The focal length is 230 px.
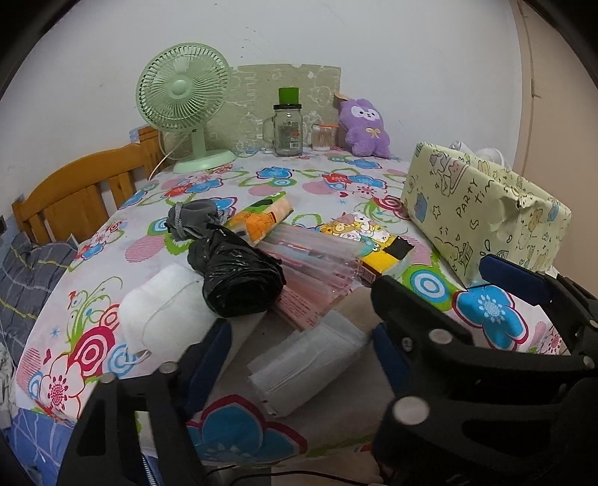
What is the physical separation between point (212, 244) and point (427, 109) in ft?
2.97

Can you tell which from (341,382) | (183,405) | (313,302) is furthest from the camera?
(313,302)

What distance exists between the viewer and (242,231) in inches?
6.97

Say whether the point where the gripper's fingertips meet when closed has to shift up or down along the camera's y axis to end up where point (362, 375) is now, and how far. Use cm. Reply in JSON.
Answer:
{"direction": "down", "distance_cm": 3.2}

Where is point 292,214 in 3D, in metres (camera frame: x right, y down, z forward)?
(-0.011, -0.057, 0.276)

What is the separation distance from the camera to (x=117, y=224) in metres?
0.28

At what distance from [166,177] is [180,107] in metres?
0.18

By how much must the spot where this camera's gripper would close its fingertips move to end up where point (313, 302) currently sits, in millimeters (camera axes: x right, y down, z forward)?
(8, -7, 22)

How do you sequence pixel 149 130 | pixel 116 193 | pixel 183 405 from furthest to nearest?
pixel 116 193
pixel 149 130
pixel 183 405

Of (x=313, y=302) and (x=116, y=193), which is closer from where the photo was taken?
(x=313, y=302)

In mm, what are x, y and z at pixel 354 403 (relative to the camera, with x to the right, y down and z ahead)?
(28, 77, 105)

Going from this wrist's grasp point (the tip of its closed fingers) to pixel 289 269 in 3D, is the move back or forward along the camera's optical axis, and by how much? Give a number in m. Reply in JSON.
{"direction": "forward", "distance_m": 0.030}

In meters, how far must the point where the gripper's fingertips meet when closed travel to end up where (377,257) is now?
0.08

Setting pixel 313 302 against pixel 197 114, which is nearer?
pixel 313 302

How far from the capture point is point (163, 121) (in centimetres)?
36.4

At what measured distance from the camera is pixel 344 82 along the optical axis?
0.56 m

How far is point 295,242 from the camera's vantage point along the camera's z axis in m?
0.18

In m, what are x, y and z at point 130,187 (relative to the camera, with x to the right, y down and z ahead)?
(-0.565, -0.247, 0.576)

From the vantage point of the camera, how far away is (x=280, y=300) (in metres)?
0.15

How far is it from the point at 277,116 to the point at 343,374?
1.881ft

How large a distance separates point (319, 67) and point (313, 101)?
0.12m

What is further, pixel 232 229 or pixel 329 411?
pixel 232 229

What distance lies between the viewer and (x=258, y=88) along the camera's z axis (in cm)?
53.1

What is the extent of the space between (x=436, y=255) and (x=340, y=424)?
19.1cm

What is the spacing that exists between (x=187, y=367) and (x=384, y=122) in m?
0.85

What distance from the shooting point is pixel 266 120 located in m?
0.60

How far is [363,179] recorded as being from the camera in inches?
15.70
